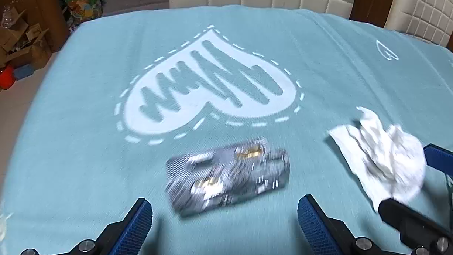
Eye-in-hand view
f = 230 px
### Is the 0.6 inches finger gap too small to fit the silver blister pack? Write 1 for yes and 0 for no.
1

### I'm trying to figure out the layout here. Is the crumpled white tissue on the left or the right of the silver blister pack in the photo?
right

